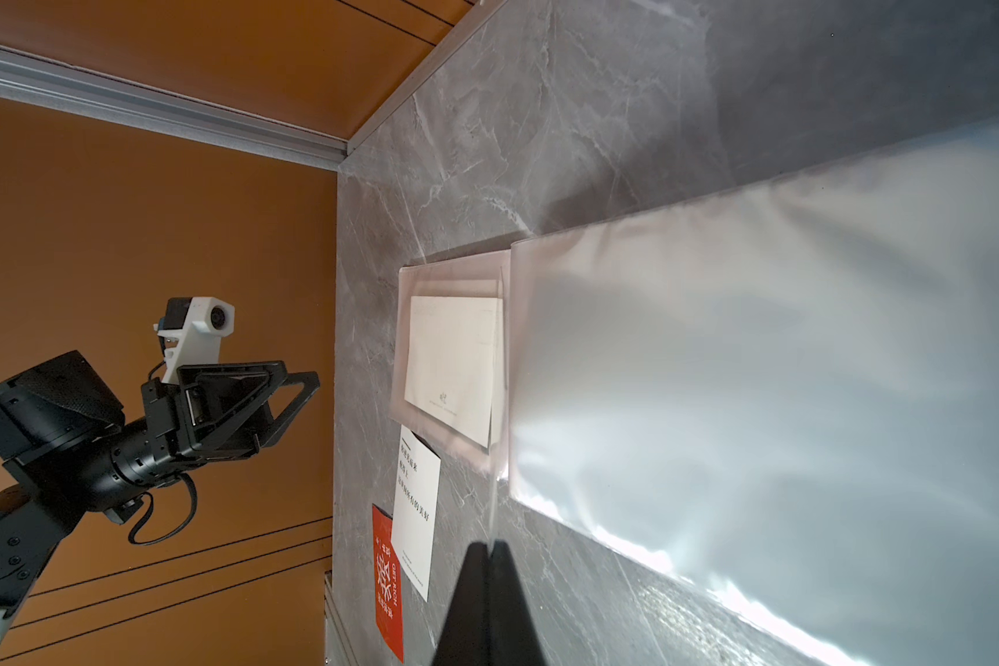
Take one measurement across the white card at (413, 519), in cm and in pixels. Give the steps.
Physical size ~ 14.5 cm
Edge pixels: (408, 578), (420, 441)
Size in pixels = sqrt((420 - 408)**2 + (578 - 441)**2) = 138 px
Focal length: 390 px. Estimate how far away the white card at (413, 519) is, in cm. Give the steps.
Depth = focal length * physical size / size in pixels = 390 * 14.5 / 138 = 41.0 cm
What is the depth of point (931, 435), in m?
0.10
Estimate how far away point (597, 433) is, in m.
0.19
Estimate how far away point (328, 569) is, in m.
0.76
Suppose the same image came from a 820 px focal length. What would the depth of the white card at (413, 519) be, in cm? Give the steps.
Depth = focal length * physical size / size in pixels = 820 * 14.5 / 138 = 86.2 cm
